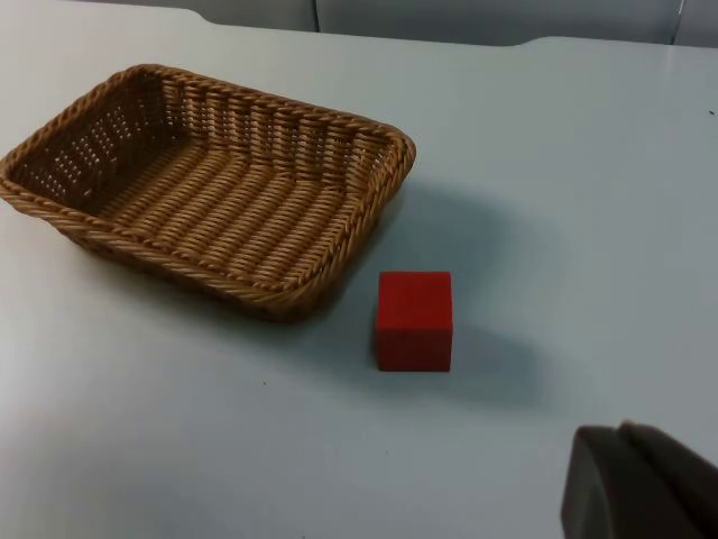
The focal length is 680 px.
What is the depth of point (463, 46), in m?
0.745
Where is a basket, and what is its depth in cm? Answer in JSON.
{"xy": [240, 193], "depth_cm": 59.9}
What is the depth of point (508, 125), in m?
0.649
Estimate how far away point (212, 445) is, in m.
0.448
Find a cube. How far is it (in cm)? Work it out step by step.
Pixel: (415, 320)
Edges: (413, 273), (413, 371)
Apparent span = 371 - 273 = 98 px
Actual span: about 6.7 cm
Distance = focal length * actual span / apparent span = 680 * 6.7 / 98 = 46.5 cm
